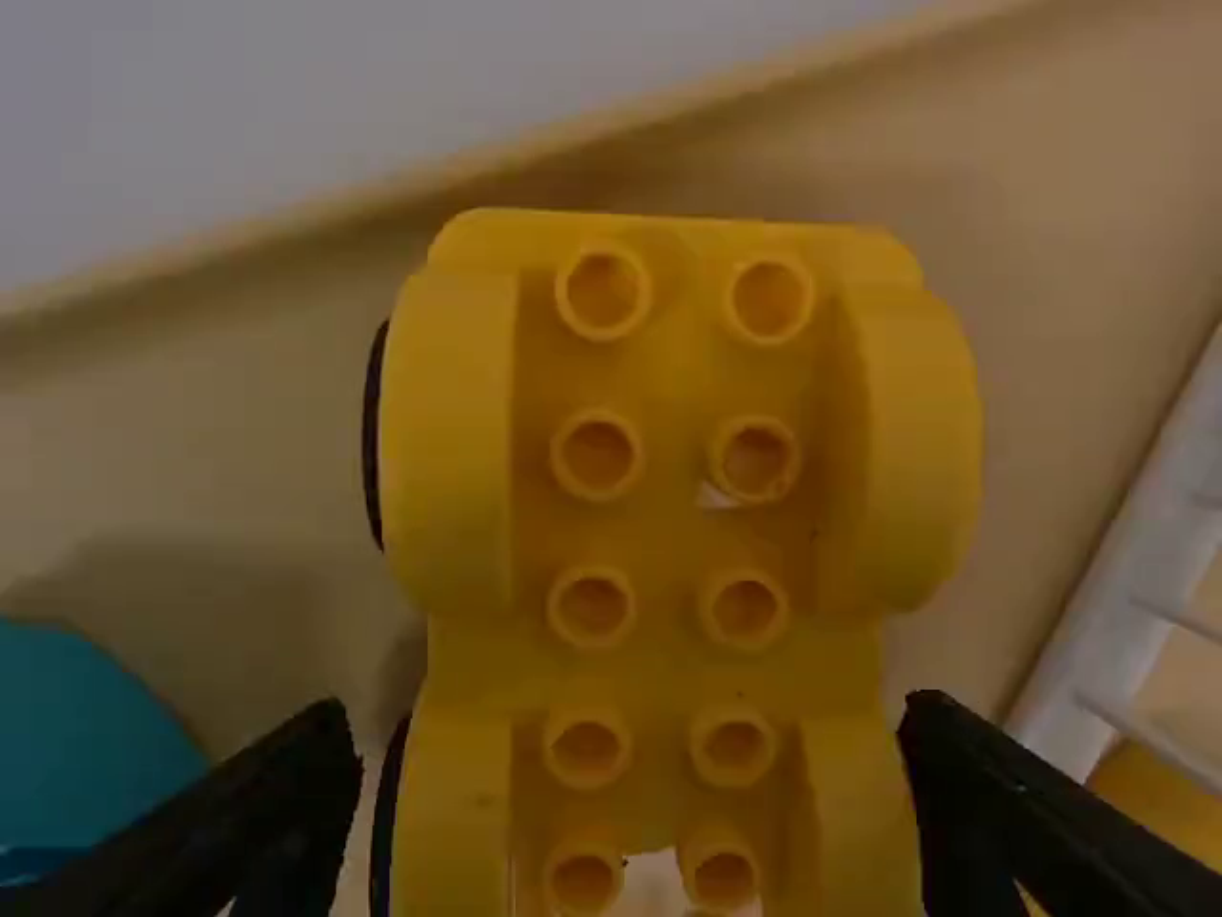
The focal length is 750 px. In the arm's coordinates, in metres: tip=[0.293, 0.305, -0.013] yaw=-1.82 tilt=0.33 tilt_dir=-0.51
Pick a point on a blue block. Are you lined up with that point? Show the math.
Blue block: pixel (77, 747)
Going straight down, the gripper lands at: (631, 736)
Error right in the image: about -0.064 m
Error up in the image: about 0.004 m
Image right, in the arm's axes = (cos(yaw), sin(yaw)) = (cos(-1.82), sin(-1.82)) = (-0.247, -0.969)
Image up, in the arm's axes = (-sin(yaw), cos(yaw)) = (0.969, -0.247)
Move = error right * image right + error up * image up = -0.064 * (-0.247, -0.969) + 0.004 * (0.969, -0.247) = (0.020, 0.061) m
Target = tip + move = (0.293, 0.305) + (0.020, 0.061) = (0.313, 0.366) m
Length of the move = sqrt(0.020^2 + 0.061^2) = 0.064 m
Lined up (within 0.02 m)? 0.064 >= 0.02, so no
